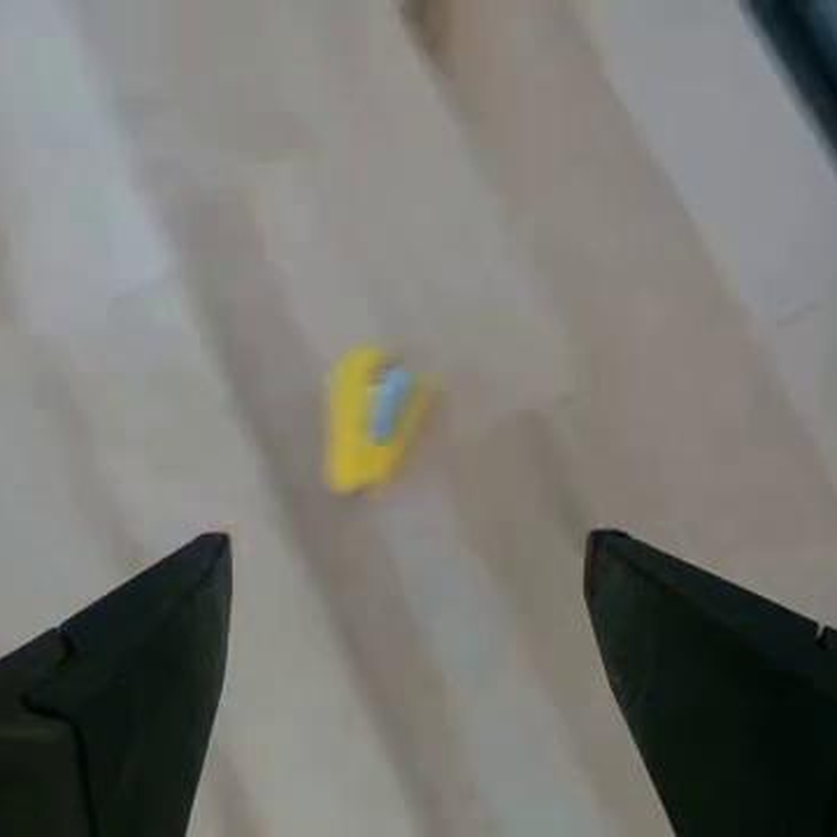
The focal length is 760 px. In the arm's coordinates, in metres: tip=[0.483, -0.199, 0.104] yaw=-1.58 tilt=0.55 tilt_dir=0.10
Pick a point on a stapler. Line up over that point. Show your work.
Stapler: at (370, 419)
Where the gripper would land: (400, 569)
Gap right in the picture: about -0.007 m
Gap up in the picture: about 0.038 m
Picture right, in the arm's axes = (cos(yaw), sin(yaw)) = (cos(-1.58), sin(-1.58)) = (-0.009, -1.000)
Picture up, in the arm's axes = (-sin(yaw), cos(yaw)) = (1.000, -0.009)
Move = gap right * picture right + gap up * picture up = -0.007 * (-0.009, -1.000) + 0.038 * (1.000, -0.009) = (0.038, 0.007) m
Goal = tip + move = (0.483, -0.199) + (0.038, 0.007) = (0.521, -0.192) m
Length of the move = sqrt(0.038^2 + 0.007^2) = 0.039 m
Lined up before moving (within 0.02 m)? 0.039 >= 0.02, so no
